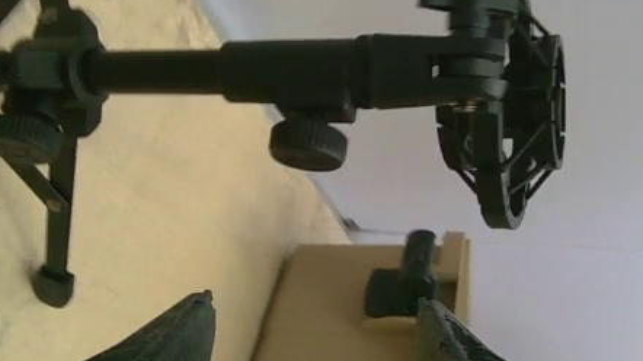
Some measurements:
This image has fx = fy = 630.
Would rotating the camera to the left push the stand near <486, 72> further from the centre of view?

yes

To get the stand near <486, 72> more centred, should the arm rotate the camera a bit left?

no

